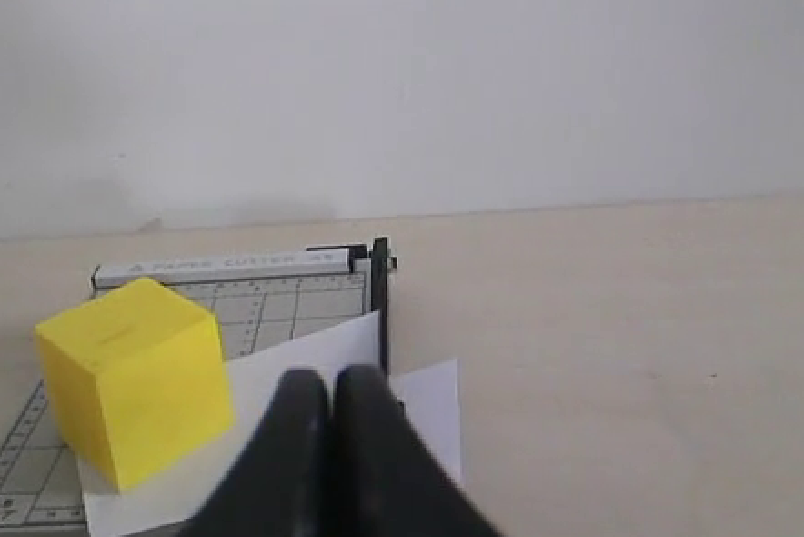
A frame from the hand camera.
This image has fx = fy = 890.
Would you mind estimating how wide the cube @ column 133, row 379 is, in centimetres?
around 8.5 centimetres
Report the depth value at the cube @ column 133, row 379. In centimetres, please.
around 37.8 centimetres
